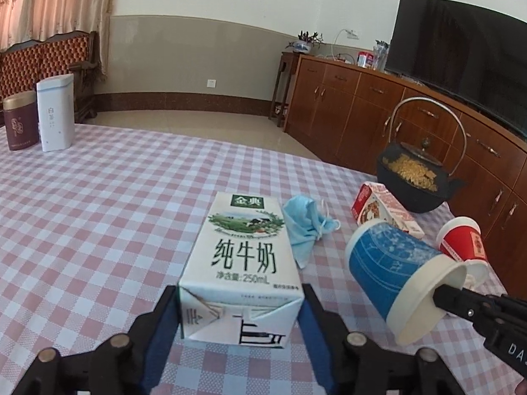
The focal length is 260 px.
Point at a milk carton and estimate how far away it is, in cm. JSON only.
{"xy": [240, 290], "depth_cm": 10.5}
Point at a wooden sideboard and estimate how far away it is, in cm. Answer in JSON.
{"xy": [352, 136], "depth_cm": 147.4}
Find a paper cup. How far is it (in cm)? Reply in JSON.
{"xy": [399, 271], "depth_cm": 13.3}
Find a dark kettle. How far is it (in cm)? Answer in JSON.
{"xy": [411, 174], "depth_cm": 32.6}
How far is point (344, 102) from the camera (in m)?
1.492
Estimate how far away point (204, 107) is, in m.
2.419
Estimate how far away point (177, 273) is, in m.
0.203
